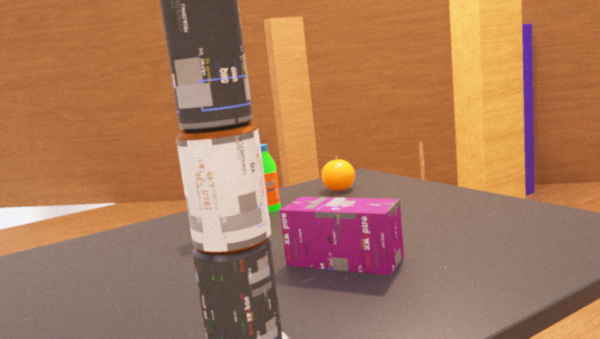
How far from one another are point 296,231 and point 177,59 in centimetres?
40.1

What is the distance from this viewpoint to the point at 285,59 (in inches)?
110.55

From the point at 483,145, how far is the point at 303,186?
129.8cm

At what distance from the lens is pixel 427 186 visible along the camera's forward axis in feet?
3.79

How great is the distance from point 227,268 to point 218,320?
0.175 feet

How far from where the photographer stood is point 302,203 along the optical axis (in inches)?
31.17

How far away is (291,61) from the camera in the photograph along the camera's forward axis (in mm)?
2830

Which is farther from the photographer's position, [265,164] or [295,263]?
[265,164]

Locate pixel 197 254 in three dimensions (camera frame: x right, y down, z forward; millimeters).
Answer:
(-94, 78, 462)

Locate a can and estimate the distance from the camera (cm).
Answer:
[224,189], 43.3 cm

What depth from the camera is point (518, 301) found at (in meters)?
0.60

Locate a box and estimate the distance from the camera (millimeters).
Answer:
(343, 234), 728 millimeters

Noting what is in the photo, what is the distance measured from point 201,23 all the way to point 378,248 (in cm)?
42.3

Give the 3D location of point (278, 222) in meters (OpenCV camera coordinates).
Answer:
(-0.043, 0.106, 1.015)

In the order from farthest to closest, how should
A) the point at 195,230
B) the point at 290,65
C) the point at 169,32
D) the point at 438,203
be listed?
the point at 290,65, the point at 438,203, the point at 195,230, the point at 169,32

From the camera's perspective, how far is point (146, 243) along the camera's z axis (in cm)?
97.4

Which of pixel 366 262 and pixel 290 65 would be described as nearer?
pixel 366 262

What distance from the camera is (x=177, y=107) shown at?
43.9cm

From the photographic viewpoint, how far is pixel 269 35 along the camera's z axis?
2.78 metres
